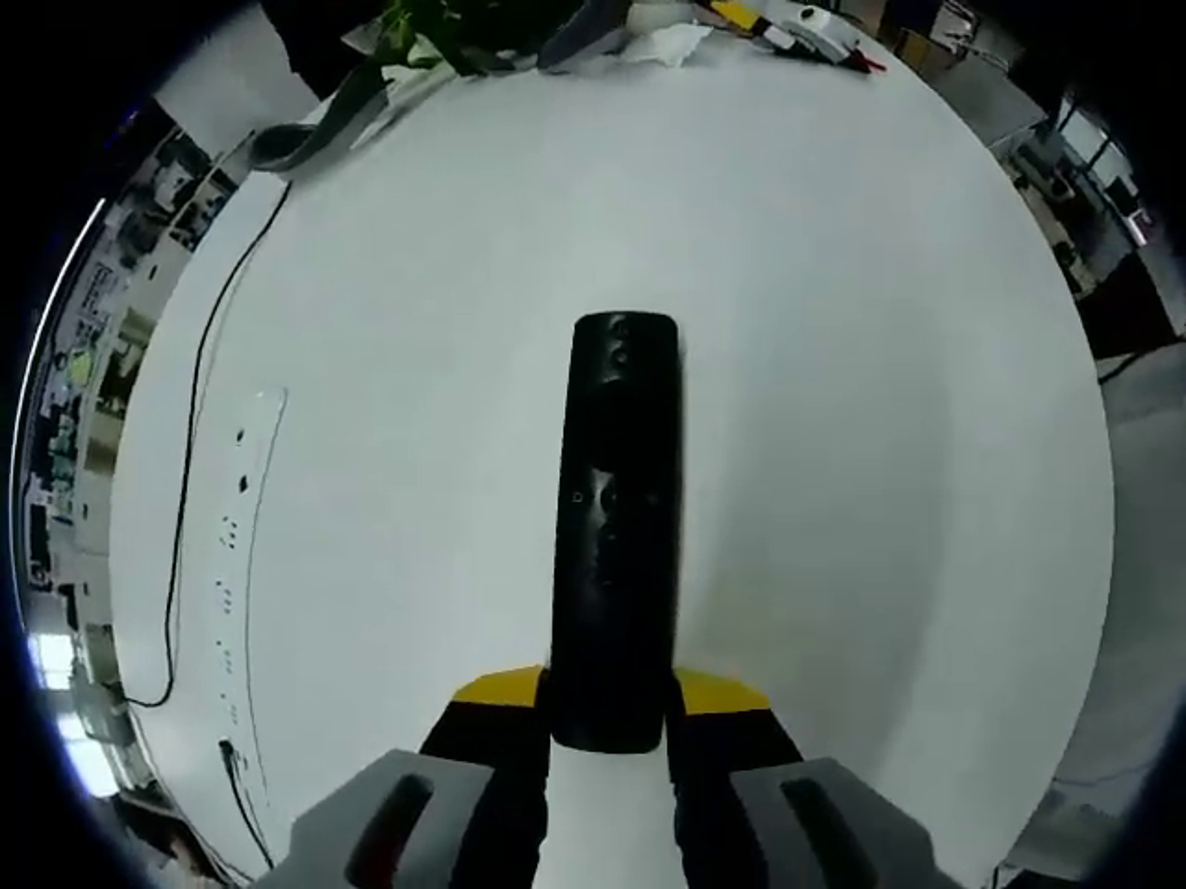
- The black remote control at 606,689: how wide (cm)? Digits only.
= 3.4
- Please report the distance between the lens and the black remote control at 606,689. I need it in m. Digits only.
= 0.099
